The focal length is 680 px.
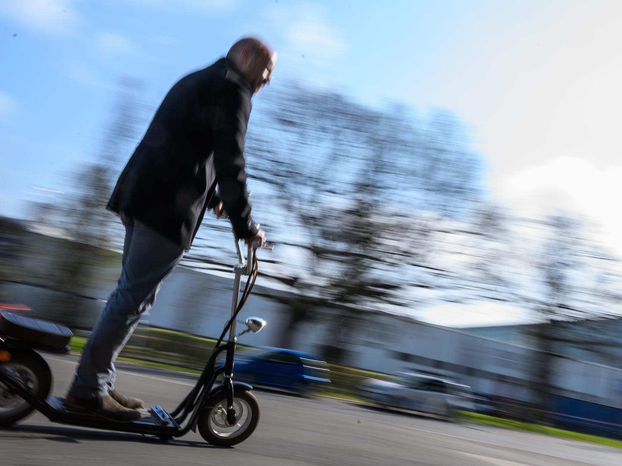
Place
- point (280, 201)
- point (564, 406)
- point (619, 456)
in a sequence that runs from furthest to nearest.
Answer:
point (564, 406)
point (280, 201)
point (619, 456)

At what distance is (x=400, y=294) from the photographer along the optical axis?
22.5 metres

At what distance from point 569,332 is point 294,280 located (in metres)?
10.9

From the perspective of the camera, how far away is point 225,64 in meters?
3.40

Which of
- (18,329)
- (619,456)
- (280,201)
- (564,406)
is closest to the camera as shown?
(18,329)

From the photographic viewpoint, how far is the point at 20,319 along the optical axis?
127 inches

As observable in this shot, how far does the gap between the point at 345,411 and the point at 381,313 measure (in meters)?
11.5

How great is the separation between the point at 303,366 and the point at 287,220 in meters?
5.73

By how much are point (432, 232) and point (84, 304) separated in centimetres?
1200

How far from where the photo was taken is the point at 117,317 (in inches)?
130

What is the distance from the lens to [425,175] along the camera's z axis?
22.1m

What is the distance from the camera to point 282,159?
74.4 feet

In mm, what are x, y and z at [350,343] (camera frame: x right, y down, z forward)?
(1397, 3949, 24435)

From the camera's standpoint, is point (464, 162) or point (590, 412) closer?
point (464, 162)

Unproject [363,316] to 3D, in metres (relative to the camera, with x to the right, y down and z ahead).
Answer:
(1.78, 2.82, 23.18)

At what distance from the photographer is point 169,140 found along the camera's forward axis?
10.9 ft

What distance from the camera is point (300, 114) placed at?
888 inches

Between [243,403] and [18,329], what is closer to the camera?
[18,329]

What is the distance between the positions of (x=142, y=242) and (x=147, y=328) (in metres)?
20.1

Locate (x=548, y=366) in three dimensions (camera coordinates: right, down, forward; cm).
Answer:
(941, 530, 2729)

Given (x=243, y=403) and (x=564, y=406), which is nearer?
(x=243, y=403)

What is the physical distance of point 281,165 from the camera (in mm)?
22670

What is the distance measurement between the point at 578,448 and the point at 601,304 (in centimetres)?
1339
